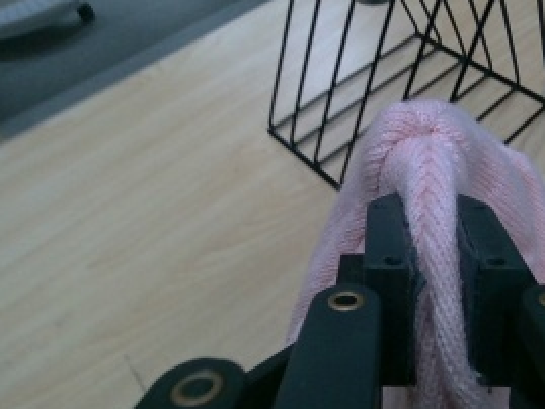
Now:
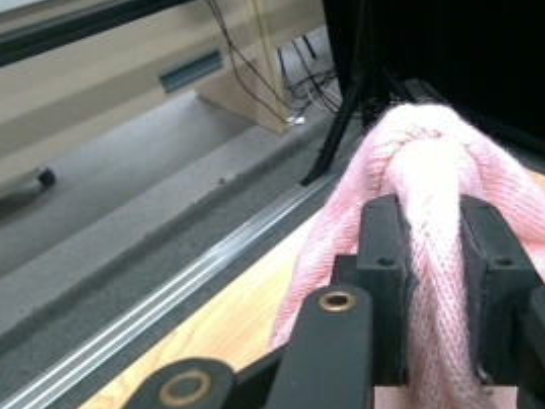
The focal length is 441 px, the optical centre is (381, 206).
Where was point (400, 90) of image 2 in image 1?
out of view
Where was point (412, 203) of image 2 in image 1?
moved
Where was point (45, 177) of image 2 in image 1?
[84, 11]
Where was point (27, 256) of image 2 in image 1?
[73, 81]
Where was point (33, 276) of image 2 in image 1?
[79, 98]
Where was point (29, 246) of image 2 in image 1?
[74, 72]
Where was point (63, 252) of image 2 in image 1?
[105, 79]
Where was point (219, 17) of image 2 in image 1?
out of view
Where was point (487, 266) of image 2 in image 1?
on the gripper
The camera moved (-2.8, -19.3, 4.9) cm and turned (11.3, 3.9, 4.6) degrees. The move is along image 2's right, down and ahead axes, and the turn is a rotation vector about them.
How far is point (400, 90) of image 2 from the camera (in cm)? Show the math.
Same point in image 1: out of view, so can't triangulate
Depth by eye ≈ 151.0 cm
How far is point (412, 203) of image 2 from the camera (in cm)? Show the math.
Same point in image 1: it moved, so can't triangulate
Depth by eye ≈ 9.5 cm
